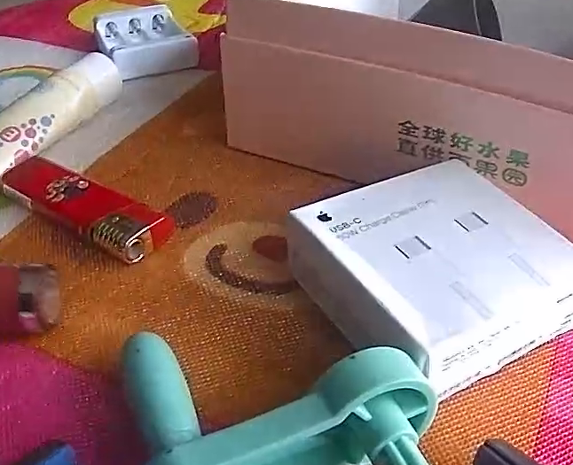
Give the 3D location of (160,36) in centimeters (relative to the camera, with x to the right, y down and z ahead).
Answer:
(-7.5, -11.9, 38.4)

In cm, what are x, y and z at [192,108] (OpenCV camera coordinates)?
(-4.5, -6.0, 31.4)

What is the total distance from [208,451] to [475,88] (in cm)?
14.9

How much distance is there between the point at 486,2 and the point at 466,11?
2.8 centimetres

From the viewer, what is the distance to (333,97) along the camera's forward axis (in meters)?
0.242

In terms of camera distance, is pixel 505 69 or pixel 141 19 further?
pixel 141 19

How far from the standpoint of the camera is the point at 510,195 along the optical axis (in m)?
0.225

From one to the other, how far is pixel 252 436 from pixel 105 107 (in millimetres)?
236

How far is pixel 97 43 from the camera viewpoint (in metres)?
0.387

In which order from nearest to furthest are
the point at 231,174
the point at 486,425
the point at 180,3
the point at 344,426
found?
the point at 344,426, the point at 486,425, the point at 231,174, the point at 180,3

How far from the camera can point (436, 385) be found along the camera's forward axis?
162mm

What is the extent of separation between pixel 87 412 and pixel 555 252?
0.460ft

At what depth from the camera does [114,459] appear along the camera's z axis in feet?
0.509

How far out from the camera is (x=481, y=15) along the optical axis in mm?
341

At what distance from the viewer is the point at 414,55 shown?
0.715ft

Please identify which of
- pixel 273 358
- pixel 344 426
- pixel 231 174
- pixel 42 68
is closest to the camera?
pixel 344 426

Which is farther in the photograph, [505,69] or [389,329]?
[505,69]

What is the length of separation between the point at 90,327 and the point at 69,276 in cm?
2.8

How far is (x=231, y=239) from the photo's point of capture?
229mm

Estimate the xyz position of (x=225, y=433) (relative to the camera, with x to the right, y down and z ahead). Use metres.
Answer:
(-0.012, 0.040, 0.128)

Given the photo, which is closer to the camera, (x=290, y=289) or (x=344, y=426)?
(x=344, y=426)

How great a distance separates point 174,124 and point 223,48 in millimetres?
58

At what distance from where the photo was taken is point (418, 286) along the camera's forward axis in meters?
0.172
